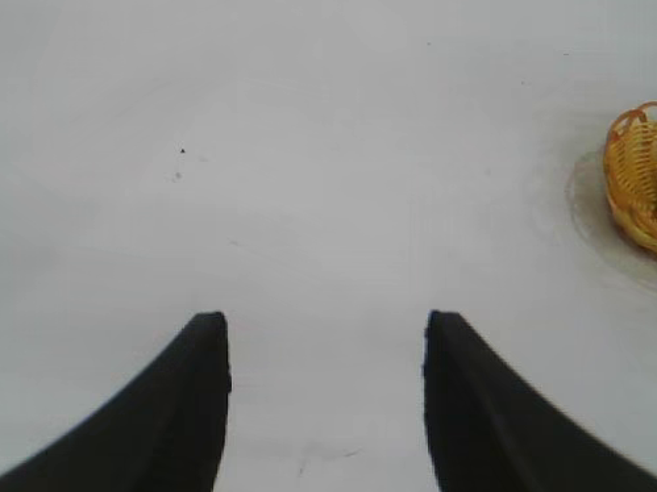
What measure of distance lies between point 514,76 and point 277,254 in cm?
23.4

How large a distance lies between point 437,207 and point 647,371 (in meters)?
0.149

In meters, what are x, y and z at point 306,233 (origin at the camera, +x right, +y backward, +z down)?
(-0.013, -0.404, -0.008)

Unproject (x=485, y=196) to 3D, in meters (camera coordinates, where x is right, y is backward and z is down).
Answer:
(0.100, -0.435, -0.032)

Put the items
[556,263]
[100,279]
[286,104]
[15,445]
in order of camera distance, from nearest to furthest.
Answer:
1. [15,445]
2. [100,279]
3. [556,263]
4. [286,104]

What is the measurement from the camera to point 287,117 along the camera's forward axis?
45.0 centimetres

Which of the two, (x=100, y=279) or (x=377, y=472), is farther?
(x=100, y=279)

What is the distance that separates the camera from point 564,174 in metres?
0.452

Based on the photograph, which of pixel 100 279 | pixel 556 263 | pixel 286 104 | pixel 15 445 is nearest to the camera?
pixel 15 445

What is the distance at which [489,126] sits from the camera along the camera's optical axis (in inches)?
18.37

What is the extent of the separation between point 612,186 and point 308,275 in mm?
190

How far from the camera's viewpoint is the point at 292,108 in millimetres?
455

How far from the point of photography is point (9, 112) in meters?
0.426

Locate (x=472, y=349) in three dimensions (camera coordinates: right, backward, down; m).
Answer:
(0.022, -0.106, 0.016)

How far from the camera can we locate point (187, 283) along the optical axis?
0.378m

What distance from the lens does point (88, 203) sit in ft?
1.305

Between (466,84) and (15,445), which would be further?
(466,84)

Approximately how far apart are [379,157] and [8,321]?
237 millimetres

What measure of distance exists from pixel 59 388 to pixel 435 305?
201 millimetres

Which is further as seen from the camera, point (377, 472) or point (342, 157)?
point (342, 157)

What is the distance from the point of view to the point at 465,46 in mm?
508

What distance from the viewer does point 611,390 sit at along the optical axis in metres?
0.373

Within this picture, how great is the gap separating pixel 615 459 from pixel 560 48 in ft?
1.630
